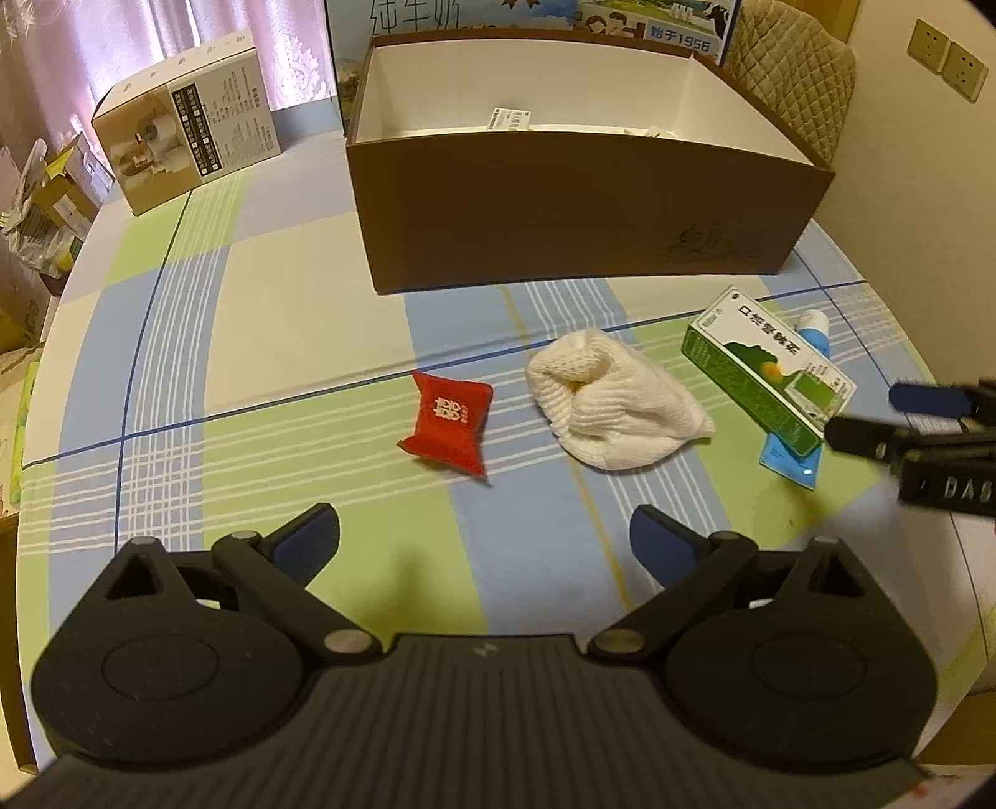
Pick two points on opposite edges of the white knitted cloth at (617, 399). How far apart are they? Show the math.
Physical size: about 8.0 cm
Edge pixels: (579, 330), (652, 462)
Size in the image = sqrt((652 - 579)^2 + (462 - 330)^2) = 151 px
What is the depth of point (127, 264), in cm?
33.6
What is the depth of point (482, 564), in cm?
22.5
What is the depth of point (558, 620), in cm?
20.9
